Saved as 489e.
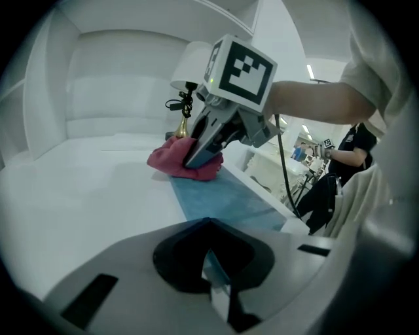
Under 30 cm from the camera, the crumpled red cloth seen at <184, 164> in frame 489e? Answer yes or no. Yes
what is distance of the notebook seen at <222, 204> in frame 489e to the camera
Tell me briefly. 15.5 cm or so.
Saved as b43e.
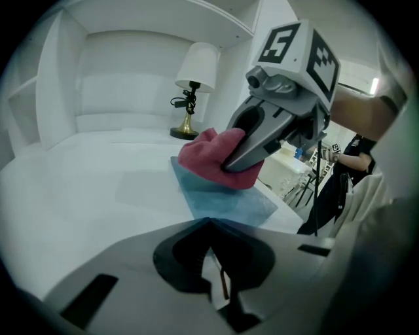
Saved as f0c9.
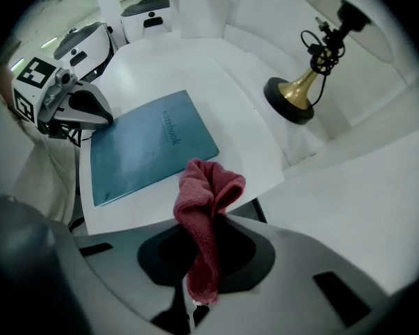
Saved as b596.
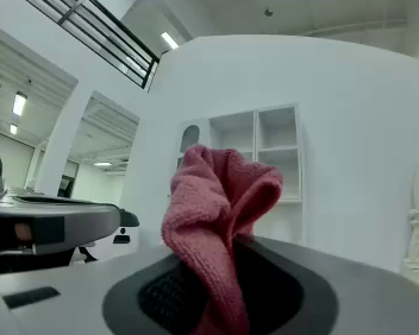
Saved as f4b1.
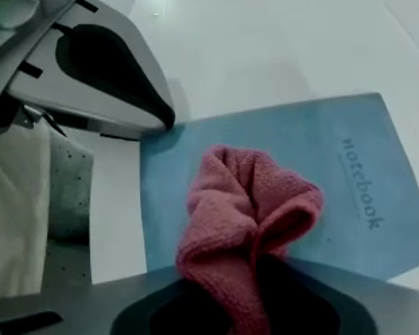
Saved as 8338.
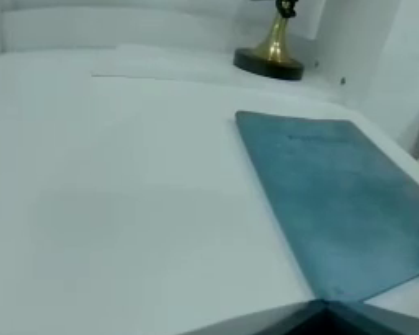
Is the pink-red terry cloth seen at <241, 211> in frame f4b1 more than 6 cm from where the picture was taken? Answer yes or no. Yes
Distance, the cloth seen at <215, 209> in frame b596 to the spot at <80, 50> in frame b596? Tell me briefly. About 269.9 cm, straight-line.
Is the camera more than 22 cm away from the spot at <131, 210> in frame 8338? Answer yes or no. No
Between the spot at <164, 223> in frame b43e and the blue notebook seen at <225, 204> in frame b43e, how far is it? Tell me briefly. Somewhere around 9.1 cm.
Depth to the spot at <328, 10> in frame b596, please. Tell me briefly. The spot at <328, 10> in frame b596 sits about 277.6 cm away.
